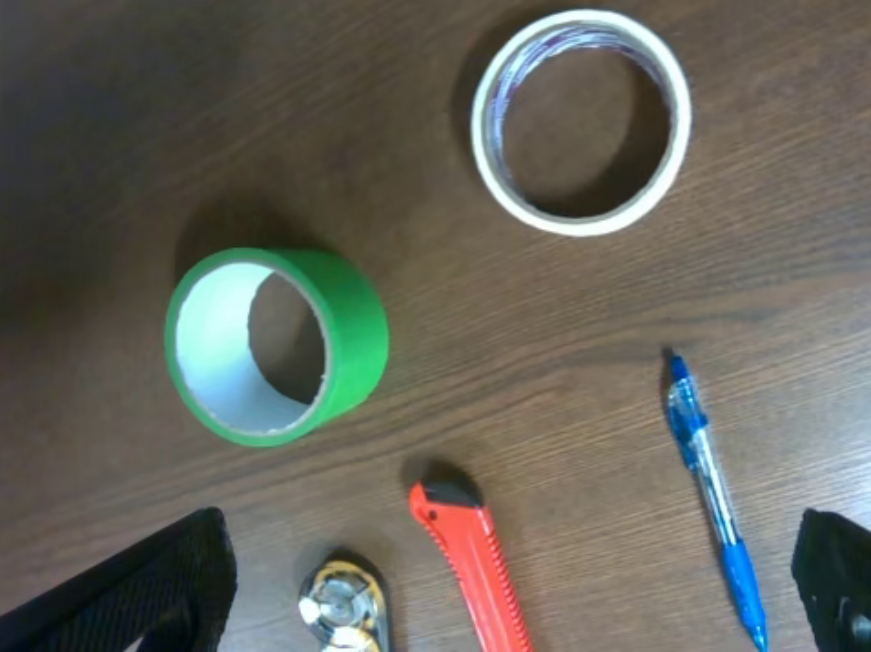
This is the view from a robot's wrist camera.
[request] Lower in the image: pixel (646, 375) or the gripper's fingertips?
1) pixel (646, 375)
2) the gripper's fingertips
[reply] 2) the gripper's fingertips
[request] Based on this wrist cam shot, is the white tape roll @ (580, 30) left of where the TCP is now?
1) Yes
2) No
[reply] 2) No
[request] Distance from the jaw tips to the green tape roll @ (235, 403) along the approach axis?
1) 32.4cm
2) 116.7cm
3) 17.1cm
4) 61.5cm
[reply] 3) 17.1cm
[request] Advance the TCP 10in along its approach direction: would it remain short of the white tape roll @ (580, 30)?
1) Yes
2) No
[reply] 2) No
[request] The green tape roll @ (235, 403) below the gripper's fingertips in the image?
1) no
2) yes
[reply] 1) no
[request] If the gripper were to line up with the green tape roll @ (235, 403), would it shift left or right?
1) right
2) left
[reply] 2) left
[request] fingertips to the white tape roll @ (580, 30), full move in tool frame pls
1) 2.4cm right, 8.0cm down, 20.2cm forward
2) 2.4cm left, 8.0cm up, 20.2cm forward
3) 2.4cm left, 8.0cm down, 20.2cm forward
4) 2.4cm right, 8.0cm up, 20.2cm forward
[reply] 4) 2.4cm right, 8.0cm up, 20.2cm forward
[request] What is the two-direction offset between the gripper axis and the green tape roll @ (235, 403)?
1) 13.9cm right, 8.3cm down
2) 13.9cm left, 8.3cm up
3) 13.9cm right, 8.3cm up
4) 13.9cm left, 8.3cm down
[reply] 4) 13.9cm left, 8.3cm down
